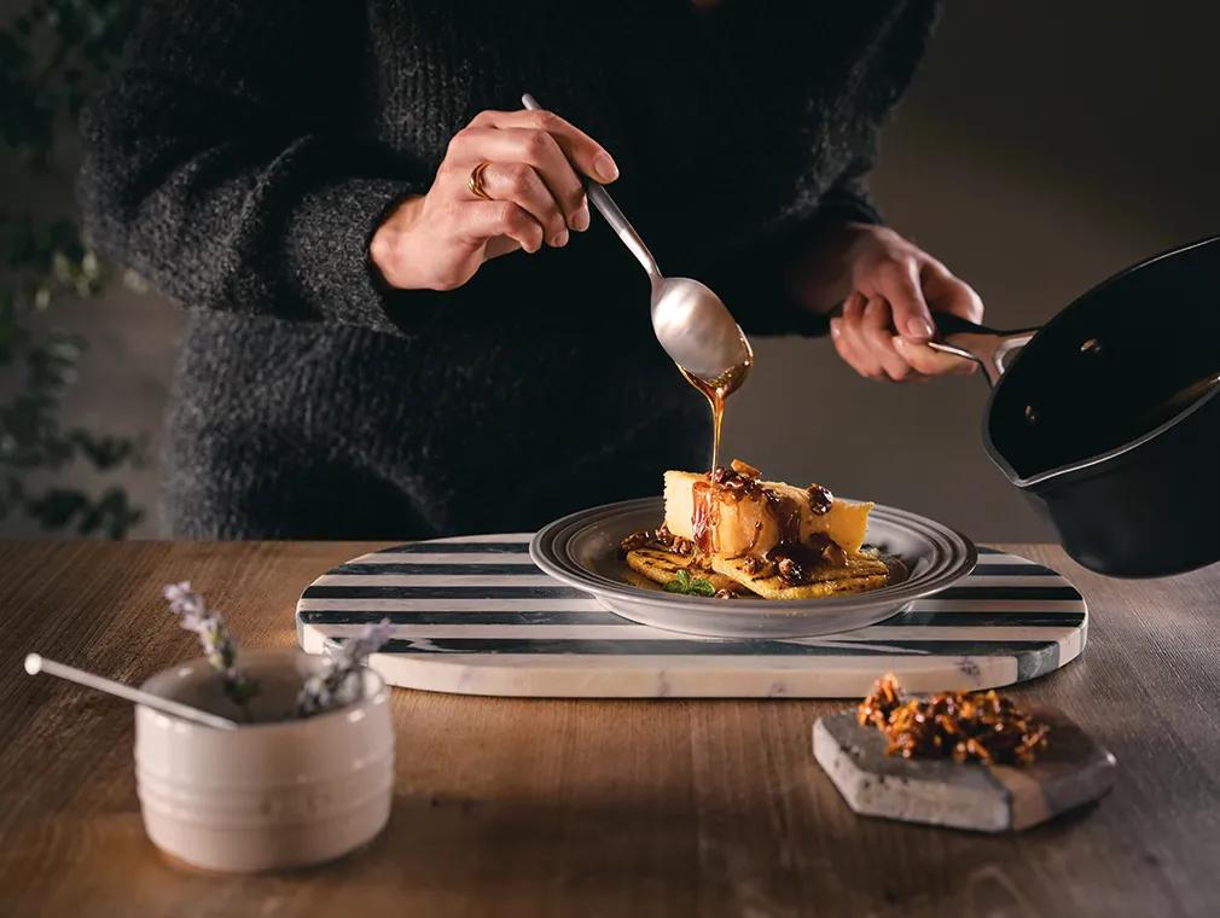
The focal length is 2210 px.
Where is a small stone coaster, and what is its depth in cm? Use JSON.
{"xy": [963, 780], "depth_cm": 85.3}
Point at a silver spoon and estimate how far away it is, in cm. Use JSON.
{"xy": [680, 306], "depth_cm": 113.1}
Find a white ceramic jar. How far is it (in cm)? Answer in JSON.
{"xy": [262, 770], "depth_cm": 80.2}
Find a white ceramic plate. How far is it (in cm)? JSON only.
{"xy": [745, 617], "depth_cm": 98.8}
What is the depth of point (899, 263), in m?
1.293
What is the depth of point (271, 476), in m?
1.327
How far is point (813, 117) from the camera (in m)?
1.308
